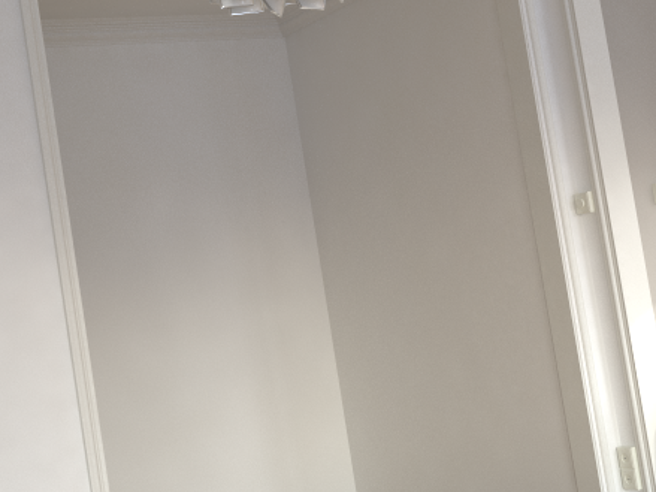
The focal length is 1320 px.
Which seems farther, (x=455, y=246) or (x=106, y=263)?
(x=106, y=263)

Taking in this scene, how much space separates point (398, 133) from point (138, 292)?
1.49 metres

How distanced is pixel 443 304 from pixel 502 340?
17.6 inches

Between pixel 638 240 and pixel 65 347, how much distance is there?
7.75ft

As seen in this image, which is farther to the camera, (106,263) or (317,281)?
(317,281)

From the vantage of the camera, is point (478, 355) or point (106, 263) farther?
point (106, 263)

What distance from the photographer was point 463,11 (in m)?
5.69

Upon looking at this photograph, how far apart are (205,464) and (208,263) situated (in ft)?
3.26

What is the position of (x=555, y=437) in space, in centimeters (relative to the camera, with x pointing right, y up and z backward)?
(95, -79, -551)

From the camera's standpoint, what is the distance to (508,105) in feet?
18.1

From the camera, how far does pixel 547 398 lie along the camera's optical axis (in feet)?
18.1

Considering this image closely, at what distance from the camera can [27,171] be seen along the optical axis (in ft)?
14.0

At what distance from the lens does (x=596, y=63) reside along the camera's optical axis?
17.4 ft

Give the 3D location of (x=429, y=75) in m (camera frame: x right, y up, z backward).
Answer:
(0.46, 0.77, -5.97)

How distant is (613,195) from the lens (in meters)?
5.28

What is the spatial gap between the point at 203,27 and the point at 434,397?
223 centimetres

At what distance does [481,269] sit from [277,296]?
144 cm

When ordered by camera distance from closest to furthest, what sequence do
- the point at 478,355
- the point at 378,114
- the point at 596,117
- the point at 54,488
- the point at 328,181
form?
the point at 54,488, the point at 596,117, the point at 478,355, the point at 378,114, the point at 328,181

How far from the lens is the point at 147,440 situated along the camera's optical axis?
6.46 meters

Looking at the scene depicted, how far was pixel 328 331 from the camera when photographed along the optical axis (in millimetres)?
7017

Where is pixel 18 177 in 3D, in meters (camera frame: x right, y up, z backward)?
(-0.99, 0.22, -4.26)

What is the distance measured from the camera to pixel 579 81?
17.4 feet

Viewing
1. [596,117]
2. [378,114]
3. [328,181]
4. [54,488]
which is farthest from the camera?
[328,181]
